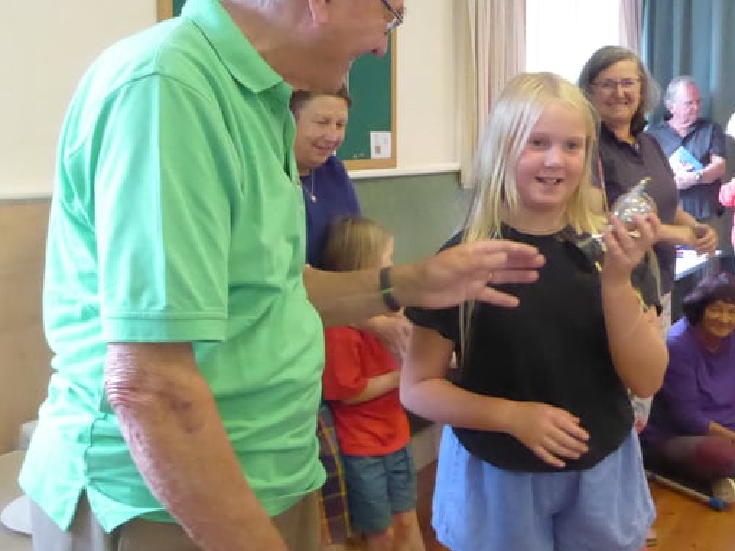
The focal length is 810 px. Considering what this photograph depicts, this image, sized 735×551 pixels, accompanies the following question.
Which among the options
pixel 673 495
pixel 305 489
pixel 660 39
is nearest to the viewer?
pixel 305 489

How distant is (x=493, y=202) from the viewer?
1.34 metres

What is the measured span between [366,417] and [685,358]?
157 centimetres

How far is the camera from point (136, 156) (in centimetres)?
67

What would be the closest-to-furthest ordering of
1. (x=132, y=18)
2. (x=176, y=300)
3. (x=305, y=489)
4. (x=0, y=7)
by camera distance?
1. (x=176, y=300)
2. (x=305, y=489)
3. (x=0, y=7)
4. (x=132, y=18)

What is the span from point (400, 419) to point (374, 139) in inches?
47.1

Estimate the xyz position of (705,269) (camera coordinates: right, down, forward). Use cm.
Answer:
(203, -4, 478)

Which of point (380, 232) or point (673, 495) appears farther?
point (673, 495)

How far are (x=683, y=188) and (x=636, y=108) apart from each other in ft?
7.65

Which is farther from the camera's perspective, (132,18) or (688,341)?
(688,341)

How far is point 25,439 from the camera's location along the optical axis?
1.68m

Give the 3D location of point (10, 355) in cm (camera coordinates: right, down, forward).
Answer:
(-75, 17, 173)

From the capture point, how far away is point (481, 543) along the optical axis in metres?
1.30

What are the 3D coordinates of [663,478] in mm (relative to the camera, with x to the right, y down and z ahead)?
(1112, 762, 2993)

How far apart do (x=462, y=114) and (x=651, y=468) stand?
1.59 m

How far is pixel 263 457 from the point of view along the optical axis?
2.80 feet

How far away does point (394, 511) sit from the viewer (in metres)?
2.05

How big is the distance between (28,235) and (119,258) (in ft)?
3.91

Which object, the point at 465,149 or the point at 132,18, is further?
the point at 465,149

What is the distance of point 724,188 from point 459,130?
68.2 inches

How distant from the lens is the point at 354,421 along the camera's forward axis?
6.38 ft

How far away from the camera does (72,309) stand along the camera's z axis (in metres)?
0.80

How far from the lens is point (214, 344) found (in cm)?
72
